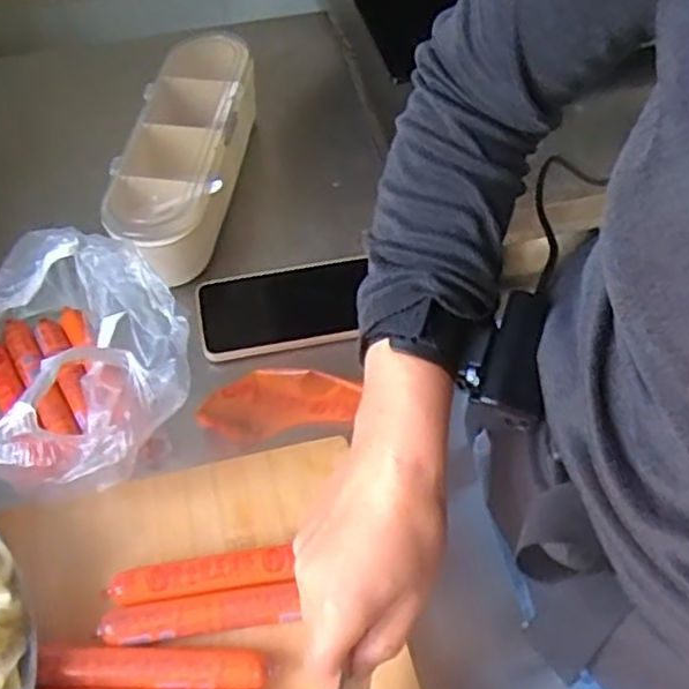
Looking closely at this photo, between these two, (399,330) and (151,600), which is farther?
(151,600)

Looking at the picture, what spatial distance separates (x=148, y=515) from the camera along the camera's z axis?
504 millimetres

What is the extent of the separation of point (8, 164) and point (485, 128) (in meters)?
0.631

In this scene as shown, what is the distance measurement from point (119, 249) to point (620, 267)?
372 millimetres

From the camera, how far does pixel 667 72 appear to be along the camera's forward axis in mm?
240

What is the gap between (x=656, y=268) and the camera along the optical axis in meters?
0.251

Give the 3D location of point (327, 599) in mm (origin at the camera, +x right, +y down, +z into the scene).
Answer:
(-9, 118, 346)

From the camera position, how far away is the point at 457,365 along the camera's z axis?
1.247 ft

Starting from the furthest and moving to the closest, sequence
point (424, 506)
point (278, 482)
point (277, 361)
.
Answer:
point (277, 361), point (278, 482), point (424, 506)

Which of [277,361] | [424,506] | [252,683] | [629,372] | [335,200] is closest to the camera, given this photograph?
[629,372]

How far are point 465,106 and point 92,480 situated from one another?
312 millimetres

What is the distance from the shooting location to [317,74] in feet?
2.896

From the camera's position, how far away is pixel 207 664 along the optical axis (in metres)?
0.432

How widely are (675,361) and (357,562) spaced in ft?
0.557

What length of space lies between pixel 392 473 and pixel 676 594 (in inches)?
4.93

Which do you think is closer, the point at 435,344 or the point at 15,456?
the point at 435,344

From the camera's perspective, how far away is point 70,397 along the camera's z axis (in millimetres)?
546

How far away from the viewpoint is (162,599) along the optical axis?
1.480 ft

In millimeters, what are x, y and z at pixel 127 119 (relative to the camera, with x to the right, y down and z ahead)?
(-254, -263, 828)

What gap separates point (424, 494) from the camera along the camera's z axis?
356 mm

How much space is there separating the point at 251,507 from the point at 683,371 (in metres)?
0.329

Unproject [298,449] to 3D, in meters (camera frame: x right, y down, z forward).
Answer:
(-0.034, 0.076, 0.533)

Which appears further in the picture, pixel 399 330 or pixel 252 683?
pixel 252 683
